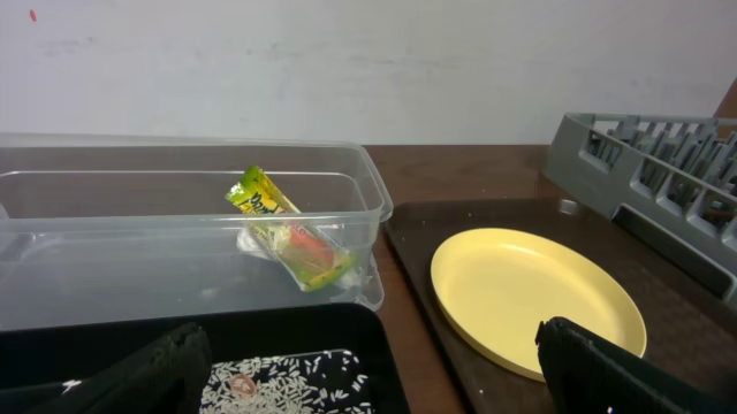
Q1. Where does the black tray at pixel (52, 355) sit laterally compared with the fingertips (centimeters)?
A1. Should be 19.6 cm left.

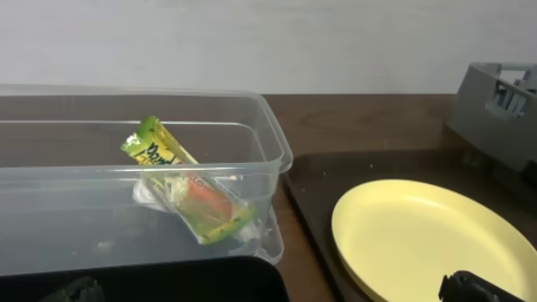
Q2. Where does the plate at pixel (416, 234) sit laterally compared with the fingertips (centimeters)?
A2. Should be 14.0 cm right.

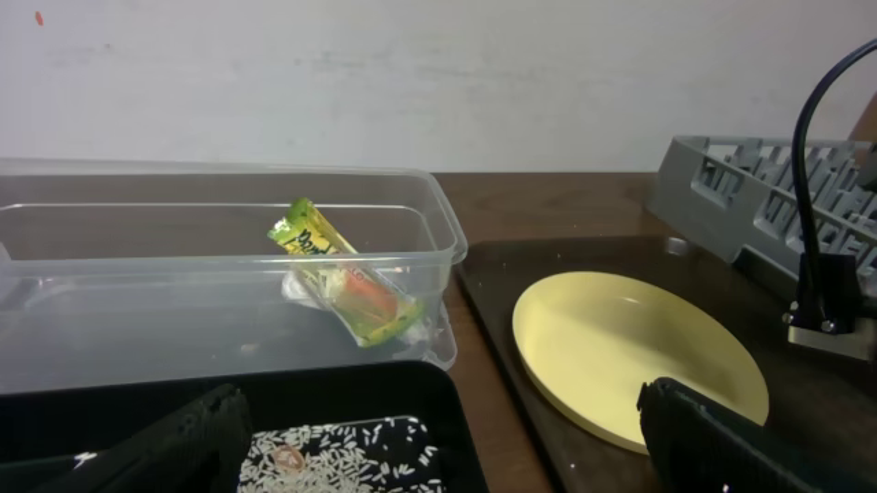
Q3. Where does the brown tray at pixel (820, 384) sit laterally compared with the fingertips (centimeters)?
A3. Should be 29.9 cm right.

